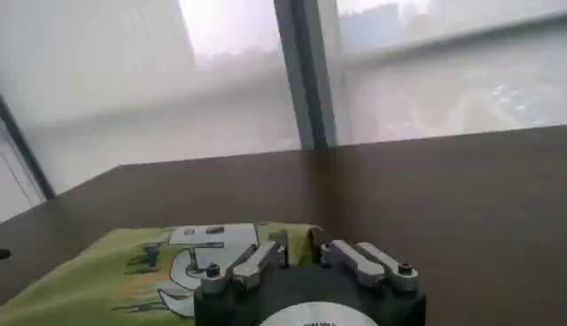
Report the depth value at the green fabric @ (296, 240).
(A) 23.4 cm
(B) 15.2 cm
(A) 23.4 cm
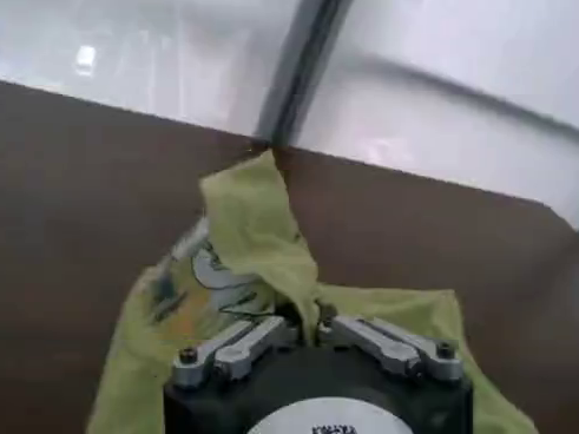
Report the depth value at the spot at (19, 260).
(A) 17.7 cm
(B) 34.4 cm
(B) 34.4 cm
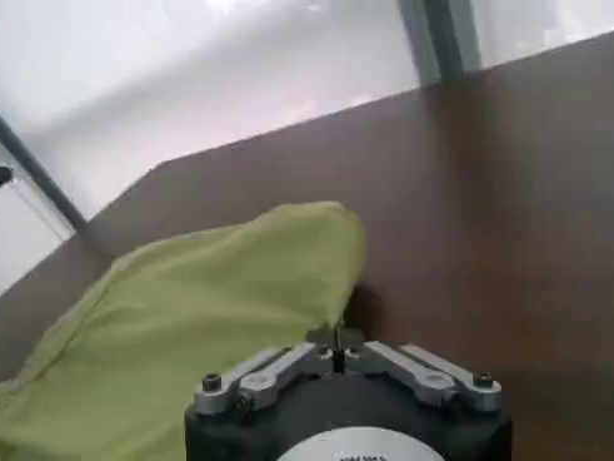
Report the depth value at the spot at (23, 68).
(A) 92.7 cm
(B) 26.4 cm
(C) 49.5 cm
(A) 92.7 cm
